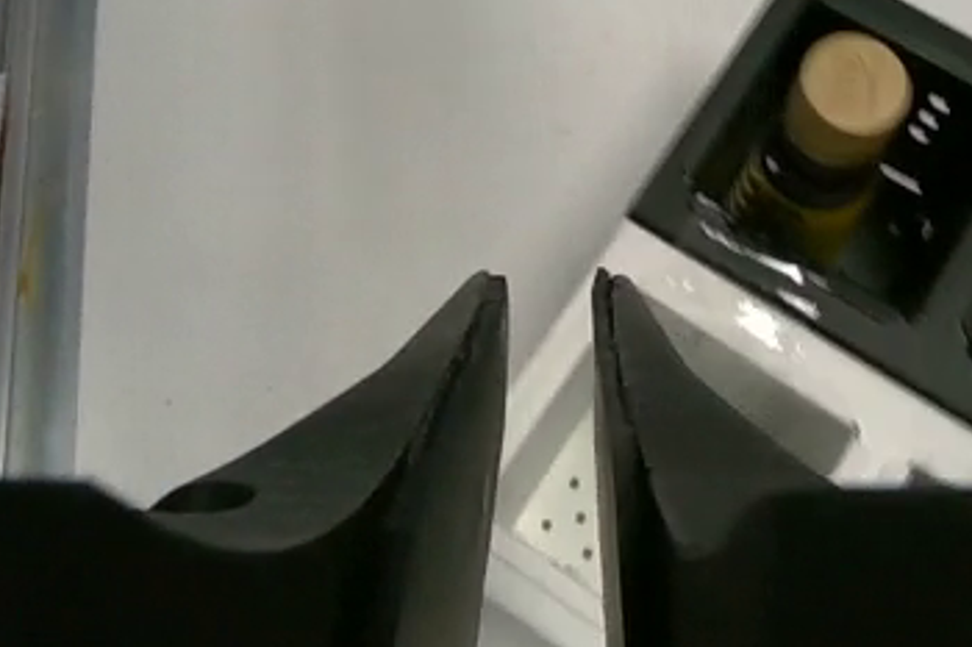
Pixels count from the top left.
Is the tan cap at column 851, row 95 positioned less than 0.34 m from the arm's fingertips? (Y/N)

Y

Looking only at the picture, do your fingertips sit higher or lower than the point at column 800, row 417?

higher

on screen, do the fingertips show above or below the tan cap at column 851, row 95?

below

